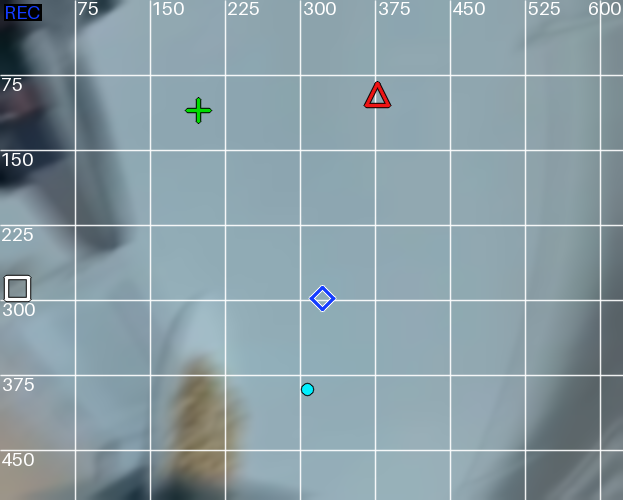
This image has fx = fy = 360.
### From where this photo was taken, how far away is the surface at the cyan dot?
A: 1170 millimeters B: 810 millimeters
A

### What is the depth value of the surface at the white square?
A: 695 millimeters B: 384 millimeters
B

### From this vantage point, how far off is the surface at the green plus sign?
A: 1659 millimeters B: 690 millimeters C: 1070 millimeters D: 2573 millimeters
B

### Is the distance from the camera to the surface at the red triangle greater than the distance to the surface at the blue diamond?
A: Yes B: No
B

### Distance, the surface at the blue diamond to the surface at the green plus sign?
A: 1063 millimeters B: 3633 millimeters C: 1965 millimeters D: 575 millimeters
D

